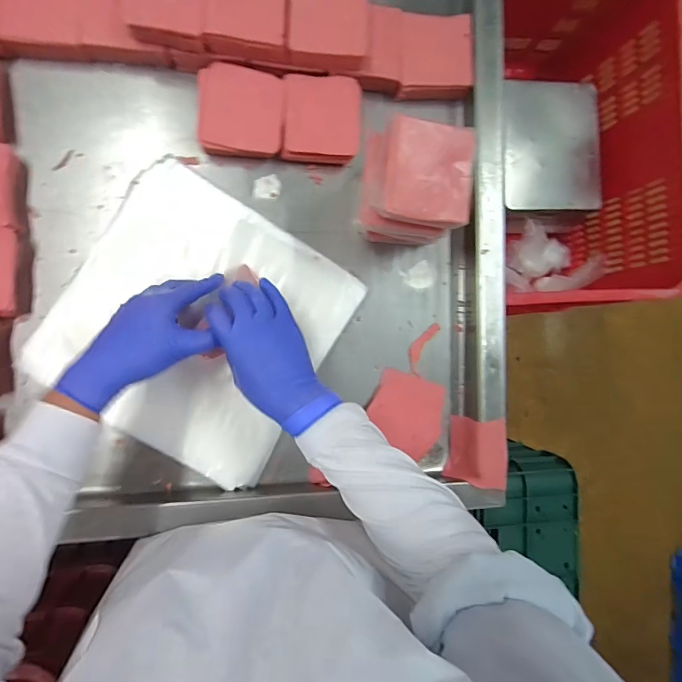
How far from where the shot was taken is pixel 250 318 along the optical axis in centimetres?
41.4

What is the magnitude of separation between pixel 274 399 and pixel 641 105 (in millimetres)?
807

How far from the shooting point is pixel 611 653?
5.266 ft

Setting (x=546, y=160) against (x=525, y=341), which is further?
(x=525, y=341)

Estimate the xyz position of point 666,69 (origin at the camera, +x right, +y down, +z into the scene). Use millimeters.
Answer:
(524, -436, 685)

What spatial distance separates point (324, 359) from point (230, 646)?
13.34 inches

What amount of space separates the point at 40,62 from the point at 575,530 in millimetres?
1187

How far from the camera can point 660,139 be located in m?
0.696

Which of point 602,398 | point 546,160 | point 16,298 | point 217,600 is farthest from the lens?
point 602,398

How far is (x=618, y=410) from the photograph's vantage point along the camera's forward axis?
63.40 inches

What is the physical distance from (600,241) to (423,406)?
56.0cm

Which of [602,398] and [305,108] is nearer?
[305,108]

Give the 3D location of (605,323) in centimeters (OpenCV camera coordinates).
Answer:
(99.5, -6.6, 160.2)

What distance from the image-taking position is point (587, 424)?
1673 millimetres

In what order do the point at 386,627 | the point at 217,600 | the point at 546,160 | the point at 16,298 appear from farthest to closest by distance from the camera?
the point at 546,160, the point at 16,298, the point at 217,600, the point at 386,627

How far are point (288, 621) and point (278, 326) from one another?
10.05 inches

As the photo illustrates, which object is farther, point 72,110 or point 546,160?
point 546,160

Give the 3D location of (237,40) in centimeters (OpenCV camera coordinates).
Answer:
(-11.6, -33.5, 47.4)

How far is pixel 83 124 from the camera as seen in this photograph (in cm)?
50.2

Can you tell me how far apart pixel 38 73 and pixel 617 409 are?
188.0cm

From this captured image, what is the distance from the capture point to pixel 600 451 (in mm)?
1659

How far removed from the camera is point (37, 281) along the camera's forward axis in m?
0.495

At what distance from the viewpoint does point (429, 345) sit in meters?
0.566
